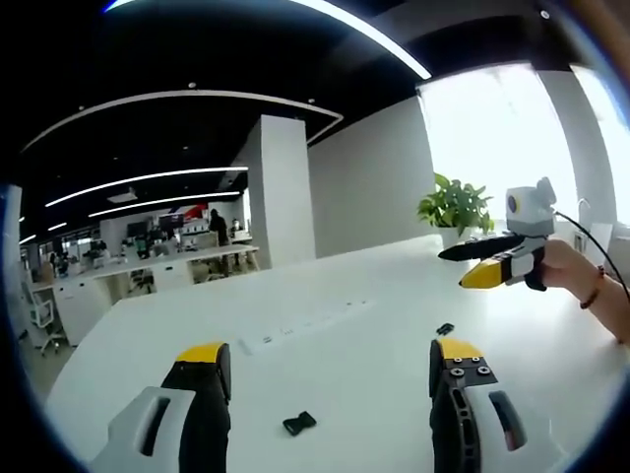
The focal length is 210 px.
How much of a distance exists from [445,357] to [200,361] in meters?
0.116

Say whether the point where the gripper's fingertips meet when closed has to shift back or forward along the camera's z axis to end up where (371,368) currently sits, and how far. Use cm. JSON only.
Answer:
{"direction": "forward", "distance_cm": 9.5}

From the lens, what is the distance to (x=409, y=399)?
15.3 cm

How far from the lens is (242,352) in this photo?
27.0 centimetres

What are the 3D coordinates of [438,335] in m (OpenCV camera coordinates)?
(0.175, 0.137, 0.258)

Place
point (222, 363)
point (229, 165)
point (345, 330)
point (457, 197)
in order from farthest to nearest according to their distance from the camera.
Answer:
point (229, 165), point (457, 197), point (345, 330), point (222, 363)

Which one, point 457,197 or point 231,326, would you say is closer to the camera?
point 231,326

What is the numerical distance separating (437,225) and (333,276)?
51.6 cm

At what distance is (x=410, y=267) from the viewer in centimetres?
65.9

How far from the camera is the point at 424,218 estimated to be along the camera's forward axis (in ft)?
2.786

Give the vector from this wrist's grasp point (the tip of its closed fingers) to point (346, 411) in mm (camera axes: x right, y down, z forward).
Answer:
(25, 112, 29)

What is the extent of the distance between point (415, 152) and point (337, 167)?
139.4 centimetres

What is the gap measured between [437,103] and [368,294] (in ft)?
8.325

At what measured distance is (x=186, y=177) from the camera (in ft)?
14.041

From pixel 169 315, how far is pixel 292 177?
8.666 ft

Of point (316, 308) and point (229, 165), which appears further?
point (229, 165)

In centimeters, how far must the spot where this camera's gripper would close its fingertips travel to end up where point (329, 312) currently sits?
28.8

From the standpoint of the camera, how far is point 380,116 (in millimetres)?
2380

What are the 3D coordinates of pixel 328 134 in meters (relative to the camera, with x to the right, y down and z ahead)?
(0.087, -1.904, 3.219)

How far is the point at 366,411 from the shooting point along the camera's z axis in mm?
150

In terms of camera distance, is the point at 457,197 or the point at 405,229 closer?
the point at 457,197

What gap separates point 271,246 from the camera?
104.08 inches

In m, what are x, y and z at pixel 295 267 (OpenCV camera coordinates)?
(-0.113, 0.093, 0.849)

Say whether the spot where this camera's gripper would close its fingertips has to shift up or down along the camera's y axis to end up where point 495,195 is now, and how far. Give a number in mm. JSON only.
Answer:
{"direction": "up", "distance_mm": 540}

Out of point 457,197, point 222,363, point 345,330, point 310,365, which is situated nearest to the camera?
point 222,363

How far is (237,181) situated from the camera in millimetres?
4819

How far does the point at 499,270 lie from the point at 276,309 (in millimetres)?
417
